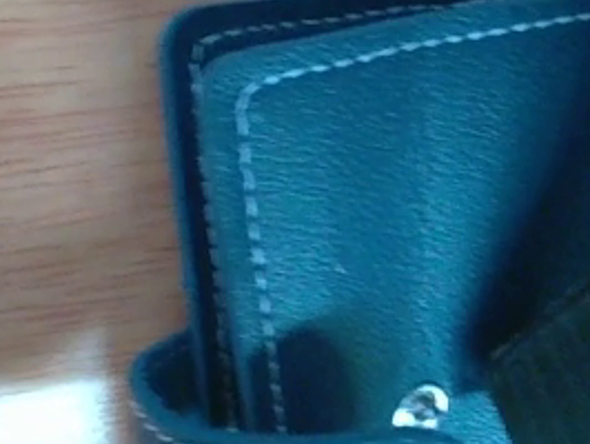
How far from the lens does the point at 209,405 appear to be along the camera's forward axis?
11.0 centimetres

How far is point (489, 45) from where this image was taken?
102 mm

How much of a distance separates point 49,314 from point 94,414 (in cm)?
1.6

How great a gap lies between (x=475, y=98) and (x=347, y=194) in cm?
1.9

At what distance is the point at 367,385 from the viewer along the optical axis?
0.361ft

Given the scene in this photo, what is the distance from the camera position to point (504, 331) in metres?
0.117

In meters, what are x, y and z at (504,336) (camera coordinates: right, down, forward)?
(0.028, 0.015, 0.117)

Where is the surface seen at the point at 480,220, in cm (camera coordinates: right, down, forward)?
(2.3, 0.0, 11.0)

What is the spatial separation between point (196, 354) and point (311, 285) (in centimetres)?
1.9

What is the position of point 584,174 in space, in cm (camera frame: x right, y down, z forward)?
(3.7, -0.6, 11.4)

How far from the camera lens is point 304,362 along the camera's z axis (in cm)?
10.5

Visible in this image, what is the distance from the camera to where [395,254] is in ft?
0.348

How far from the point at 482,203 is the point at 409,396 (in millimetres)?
27

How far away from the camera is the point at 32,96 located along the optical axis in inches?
3.95

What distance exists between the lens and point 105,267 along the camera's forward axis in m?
0.110

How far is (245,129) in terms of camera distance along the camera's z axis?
9.4 cm

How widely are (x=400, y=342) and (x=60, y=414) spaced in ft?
0.151

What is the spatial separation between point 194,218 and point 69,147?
0.68 inches
